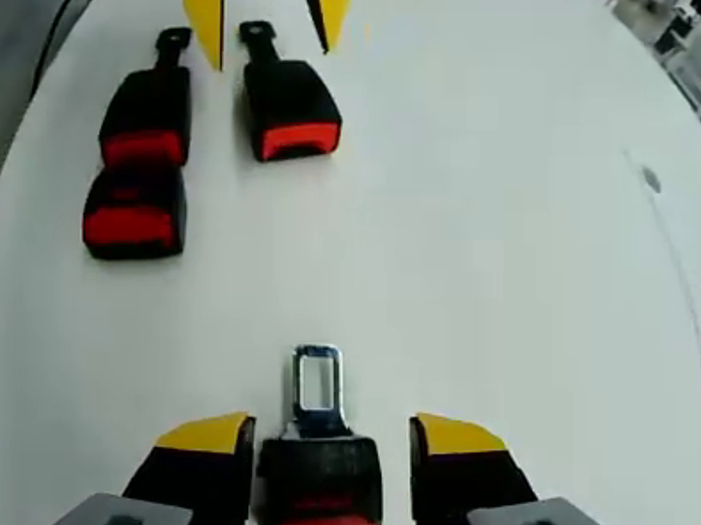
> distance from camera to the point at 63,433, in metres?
0.129 metres
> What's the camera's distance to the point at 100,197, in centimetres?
15.0 centimetres
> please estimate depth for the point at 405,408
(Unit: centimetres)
17.8 centimetres
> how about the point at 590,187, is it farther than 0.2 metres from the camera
Yes
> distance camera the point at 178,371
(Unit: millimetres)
159 millimetres
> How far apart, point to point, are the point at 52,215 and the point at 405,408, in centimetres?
22.4 centimetres
